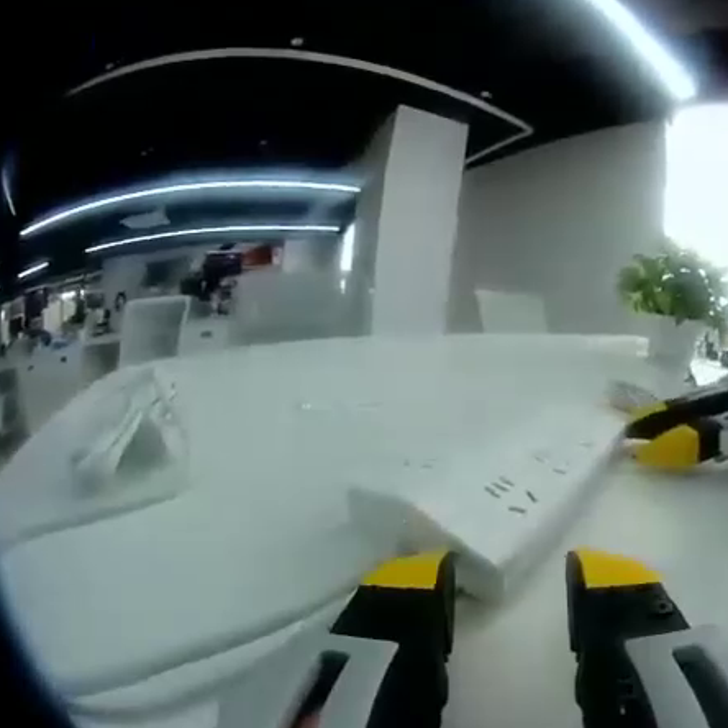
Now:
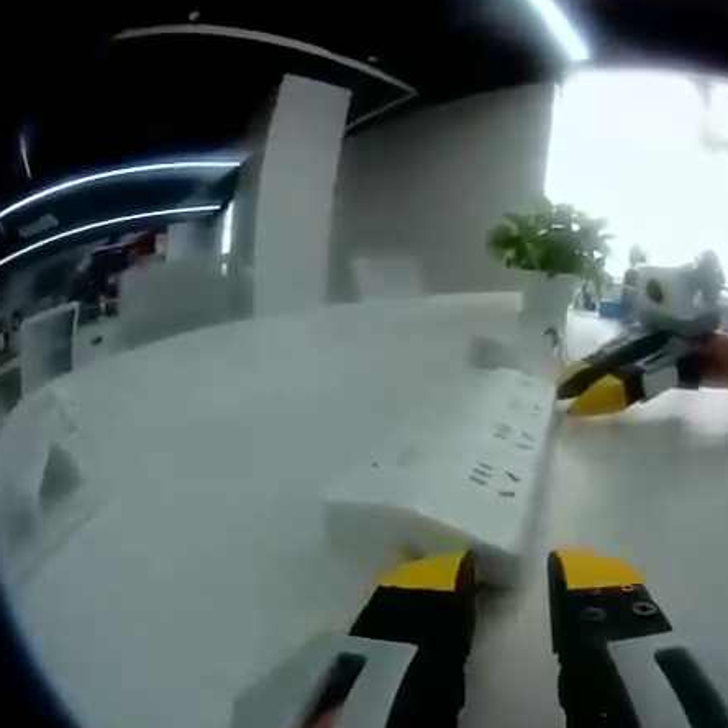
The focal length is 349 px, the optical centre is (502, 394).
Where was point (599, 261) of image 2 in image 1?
[725, 308]
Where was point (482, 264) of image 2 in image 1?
[611, 306]
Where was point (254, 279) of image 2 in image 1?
[373, 299]
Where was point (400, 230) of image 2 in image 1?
[522, 266]
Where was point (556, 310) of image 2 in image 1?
[684, 358]
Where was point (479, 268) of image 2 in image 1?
[607, 309]
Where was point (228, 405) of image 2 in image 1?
[349, 418]
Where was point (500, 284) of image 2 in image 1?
[627, 327]
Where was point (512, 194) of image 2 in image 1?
[632, 234]
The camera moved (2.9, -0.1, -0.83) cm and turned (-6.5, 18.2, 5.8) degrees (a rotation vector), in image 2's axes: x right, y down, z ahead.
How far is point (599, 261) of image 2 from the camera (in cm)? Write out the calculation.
In image 1: (725, 308)
Lens distortion: too large to triangulate
Depth by eye ≈ 91.8 cm
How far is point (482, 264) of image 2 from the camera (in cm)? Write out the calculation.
In image 1: (611, 306)
Lens distortion: small
With the camera's turn undone = (611, 306) rotated by (6.5, -18.2, -5.8) degrees = (487, 262)
Shift in x = 487 − 482 = 5 px, too small to triangulate
Depth by eye ≈ 250.2 cm
